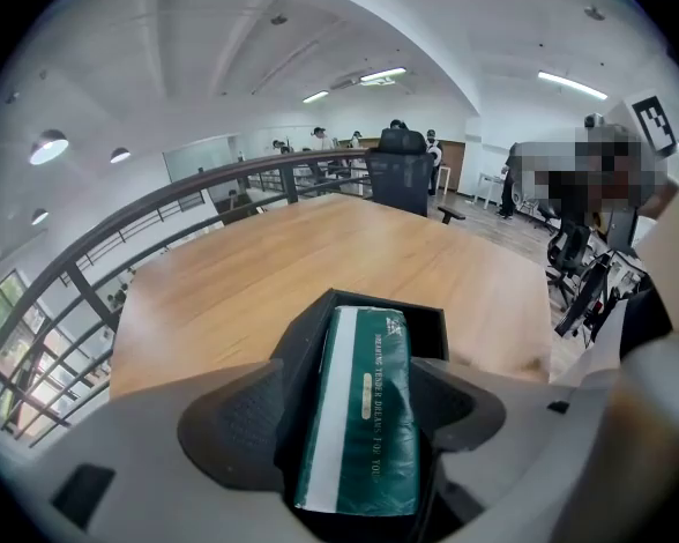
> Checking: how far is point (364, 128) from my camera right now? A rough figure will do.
approximately 196 inches
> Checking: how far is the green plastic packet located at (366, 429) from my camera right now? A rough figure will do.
approximately 3 inches
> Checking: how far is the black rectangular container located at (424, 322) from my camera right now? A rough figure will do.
approximately 7 inches
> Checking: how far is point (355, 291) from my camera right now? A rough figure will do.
approximately 13 inches
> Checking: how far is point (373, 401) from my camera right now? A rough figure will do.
approximately 4 inches
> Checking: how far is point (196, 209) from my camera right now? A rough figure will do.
approximately 162 inches
